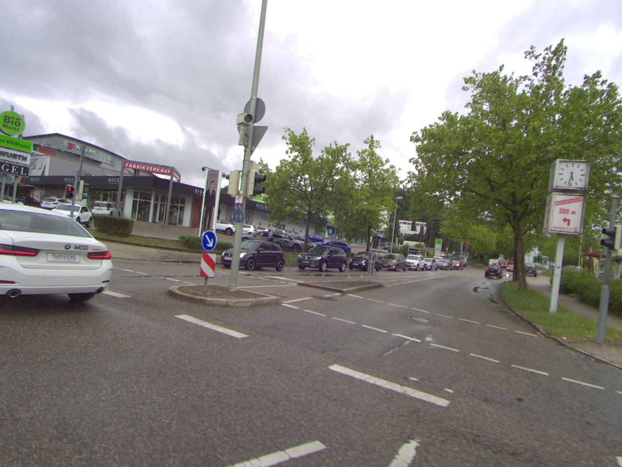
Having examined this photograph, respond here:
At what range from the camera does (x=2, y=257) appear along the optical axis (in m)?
4.82

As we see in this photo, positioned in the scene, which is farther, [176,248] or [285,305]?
[176,248]

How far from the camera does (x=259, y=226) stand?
5005 cm

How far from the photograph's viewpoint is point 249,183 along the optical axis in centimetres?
919

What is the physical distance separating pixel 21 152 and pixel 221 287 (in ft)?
102

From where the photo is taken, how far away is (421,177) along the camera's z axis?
2175cm

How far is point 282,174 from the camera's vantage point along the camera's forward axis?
27.0m

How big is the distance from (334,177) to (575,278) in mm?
17849

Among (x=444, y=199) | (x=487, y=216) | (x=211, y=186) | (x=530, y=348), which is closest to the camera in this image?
(x=530, y=348)

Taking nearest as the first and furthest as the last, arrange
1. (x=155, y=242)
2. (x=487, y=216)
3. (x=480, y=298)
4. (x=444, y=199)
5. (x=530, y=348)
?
(x=530, y=348), (x=480, y=298), (x=444, y=199), (x=155, y=242), (x=487, y=216)

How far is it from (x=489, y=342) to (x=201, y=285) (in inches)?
283

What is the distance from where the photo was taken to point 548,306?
1419 centimetres

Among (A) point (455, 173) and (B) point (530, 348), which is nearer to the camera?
(B) point (530, 348)

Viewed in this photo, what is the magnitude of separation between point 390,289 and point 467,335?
7860 millimetres

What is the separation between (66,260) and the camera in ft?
17.1

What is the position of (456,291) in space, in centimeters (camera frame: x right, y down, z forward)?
(801, 304, 2075)

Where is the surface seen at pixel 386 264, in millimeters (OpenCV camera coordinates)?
(6970, 2744, 35143)

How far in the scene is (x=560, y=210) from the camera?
12.9 m

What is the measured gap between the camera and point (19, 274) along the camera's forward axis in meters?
4.79

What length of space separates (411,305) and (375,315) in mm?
3536

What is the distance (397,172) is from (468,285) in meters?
13.2

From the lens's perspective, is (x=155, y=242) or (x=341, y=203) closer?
(x=155, y=242)

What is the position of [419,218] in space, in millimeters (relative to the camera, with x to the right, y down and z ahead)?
(6636, -912, 23312)
